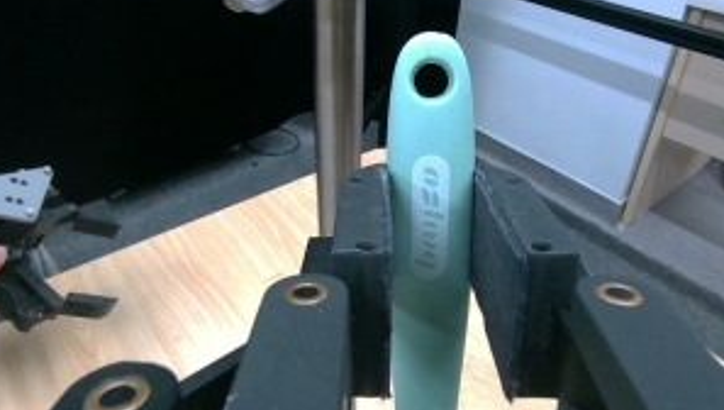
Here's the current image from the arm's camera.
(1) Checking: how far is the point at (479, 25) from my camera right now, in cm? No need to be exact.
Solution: Seen from the camera, the point at (479, 25) lies at a depth of 174 centimeters.
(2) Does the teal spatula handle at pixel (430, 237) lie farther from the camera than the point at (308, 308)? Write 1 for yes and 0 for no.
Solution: 1
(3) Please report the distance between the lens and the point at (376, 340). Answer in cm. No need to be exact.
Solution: The distance from the camera to the point at (376, 340) is 8 centimeters.
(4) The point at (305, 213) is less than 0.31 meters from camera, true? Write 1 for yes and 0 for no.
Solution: 0
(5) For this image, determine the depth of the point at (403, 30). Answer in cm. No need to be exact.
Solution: Looking through the camera, the point at (403, 30) is about 148 centimeters away.
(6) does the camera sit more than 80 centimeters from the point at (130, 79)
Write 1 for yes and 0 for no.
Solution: 1
